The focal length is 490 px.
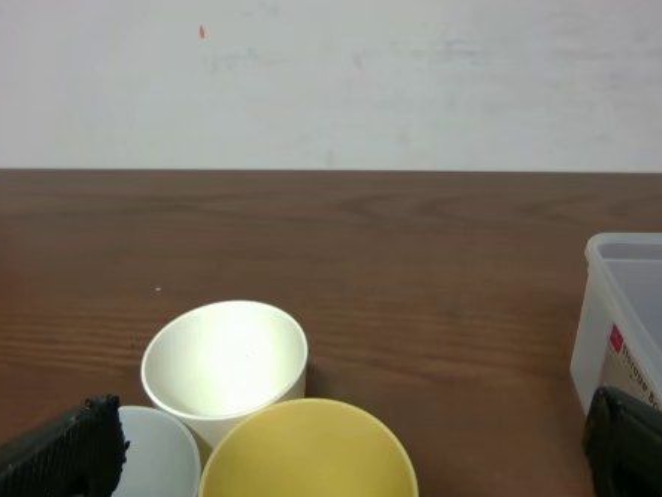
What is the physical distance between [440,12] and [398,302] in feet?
1.085

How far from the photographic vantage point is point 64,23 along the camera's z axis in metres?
0.571

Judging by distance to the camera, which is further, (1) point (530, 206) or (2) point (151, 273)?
(1) point (530, 206)

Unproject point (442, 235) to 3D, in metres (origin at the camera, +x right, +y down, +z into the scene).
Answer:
(0.111, -0.013, 0.479)

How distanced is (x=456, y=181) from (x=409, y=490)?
0.461 m

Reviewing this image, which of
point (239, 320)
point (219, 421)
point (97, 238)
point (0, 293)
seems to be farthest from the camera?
point (97, 238)

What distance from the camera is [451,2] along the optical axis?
511 millimetres

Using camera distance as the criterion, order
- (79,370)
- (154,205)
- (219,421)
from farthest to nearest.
(154,205)
(79,370)
(219,421)

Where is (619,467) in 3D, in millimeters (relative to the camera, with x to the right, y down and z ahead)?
(46, 35, 75)

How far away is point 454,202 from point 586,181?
0.177 meters

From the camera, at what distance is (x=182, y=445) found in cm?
20.2

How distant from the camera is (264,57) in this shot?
56.3 centimetres

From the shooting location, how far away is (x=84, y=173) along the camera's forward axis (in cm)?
64.0

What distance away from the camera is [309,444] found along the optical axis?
0.204 meters

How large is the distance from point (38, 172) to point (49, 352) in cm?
39.1

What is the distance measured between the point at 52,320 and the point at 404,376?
278 mm

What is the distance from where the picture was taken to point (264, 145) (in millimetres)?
619

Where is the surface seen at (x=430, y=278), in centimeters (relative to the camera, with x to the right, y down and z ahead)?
(8.6, 2.6, 41.8)

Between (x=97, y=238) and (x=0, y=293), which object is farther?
(x=97, y=238)

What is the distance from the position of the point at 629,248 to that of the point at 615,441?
23.2 cm

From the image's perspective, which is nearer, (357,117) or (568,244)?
(568,244)

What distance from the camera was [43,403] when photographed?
0.315 metres

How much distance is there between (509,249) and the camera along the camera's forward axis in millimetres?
451
